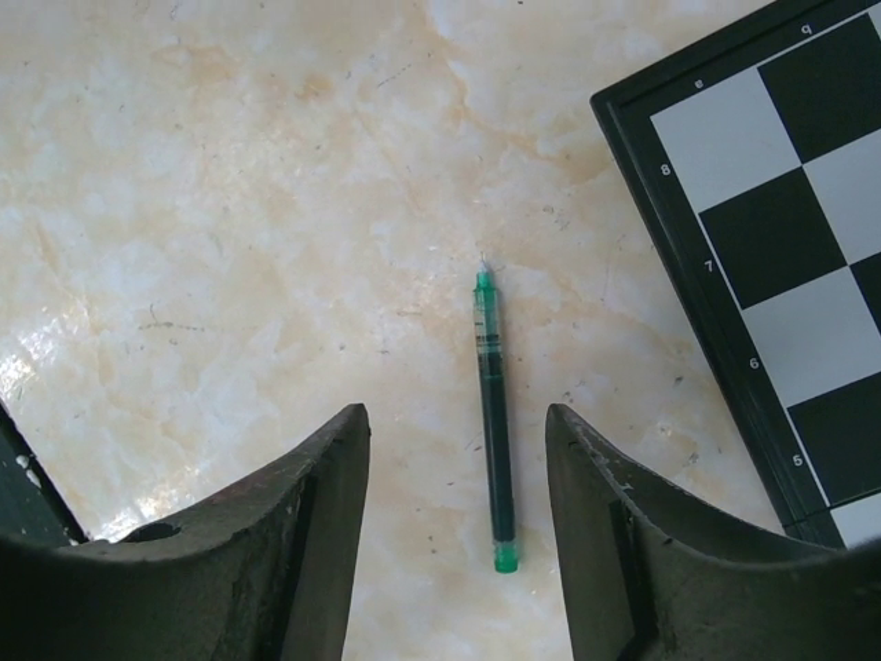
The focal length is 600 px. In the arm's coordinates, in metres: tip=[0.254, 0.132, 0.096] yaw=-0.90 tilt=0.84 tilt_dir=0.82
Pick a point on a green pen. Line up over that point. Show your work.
Green pen: pixel (496, 430)
Where the gripper would land: (495, 380)
Gap right in the picture ≈ 0.000 m
Gap up in the picture ≈ -0.019 m
Picture right, in the arm's axes = (cos(yaw), sin(yaw)) = (cos(-0.90), sin(-0.90)) = (0.622, -0.783)
Picture up, in the arm's axes = (-sin(yaw), cos(yaw)) = (0.783, 0.622)
Move = gap right × picture right + gap up × picture up = 0.000 × (0.622, -0.783) + (-0.019) × (0.783, 0.622) = (-0.015, -0.012) m
New position = tip + move = (0.254, 0.132) + (-0.015, -0.012) = (0.239, 0.120) m
Length of the move = √((-0.015)² + (-0.012)²) = 0.019 m
Lined up already (within 0.02 m)? 0.019 < 0.02, so yes
